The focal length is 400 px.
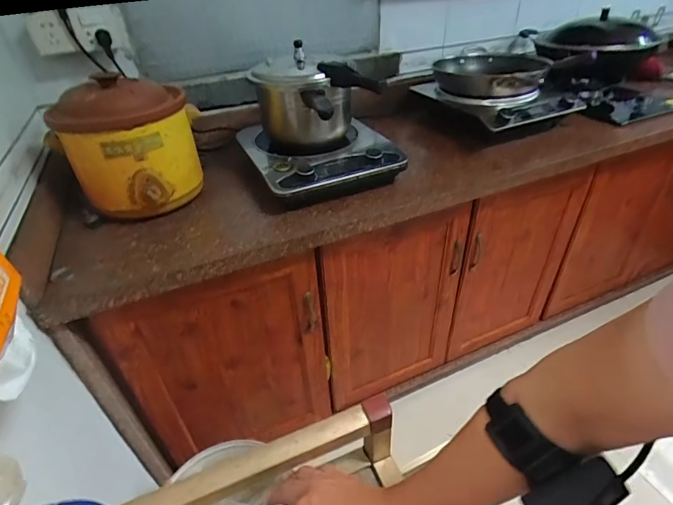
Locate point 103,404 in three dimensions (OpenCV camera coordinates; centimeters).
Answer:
(-45.9, 29.8, 79.3)

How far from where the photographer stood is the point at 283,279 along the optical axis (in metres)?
0.84

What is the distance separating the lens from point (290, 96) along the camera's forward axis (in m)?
0.83

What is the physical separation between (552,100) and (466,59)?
0.41m

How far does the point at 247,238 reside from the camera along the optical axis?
78.9 centimetres

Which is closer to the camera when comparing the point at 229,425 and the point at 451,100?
the point at 229,425

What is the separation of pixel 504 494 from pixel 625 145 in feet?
3.59

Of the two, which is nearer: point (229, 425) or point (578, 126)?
point (229, 425)

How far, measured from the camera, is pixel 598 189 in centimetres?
118.7

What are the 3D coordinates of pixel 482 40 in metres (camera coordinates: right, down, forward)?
(0.546, -0.792, 1.508)

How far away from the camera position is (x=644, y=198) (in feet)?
4.34

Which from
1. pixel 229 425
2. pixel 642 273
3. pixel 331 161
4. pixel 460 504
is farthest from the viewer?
pixel 642 273

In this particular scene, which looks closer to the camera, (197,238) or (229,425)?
(197,238)

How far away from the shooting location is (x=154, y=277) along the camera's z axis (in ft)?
2.29

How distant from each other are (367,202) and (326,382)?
1.768ft

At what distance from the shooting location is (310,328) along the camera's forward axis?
969 mm

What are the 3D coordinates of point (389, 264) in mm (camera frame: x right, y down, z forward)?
(129, 30, 991)

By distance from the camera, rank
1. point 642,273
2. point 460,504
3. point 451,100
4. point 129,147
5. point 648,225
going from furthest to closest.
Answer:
point 642,273
point 648,225
point 451,100
point 129,147
point 460,504

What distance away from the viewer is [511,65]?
4.990 feet

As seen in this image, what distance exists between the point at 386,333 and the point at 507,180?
0.53m

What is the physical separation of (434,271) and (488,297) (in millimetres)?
275

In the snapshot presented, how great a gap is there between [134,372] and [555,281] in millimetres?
1300

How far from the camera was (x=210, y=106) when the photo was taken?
1.06 m
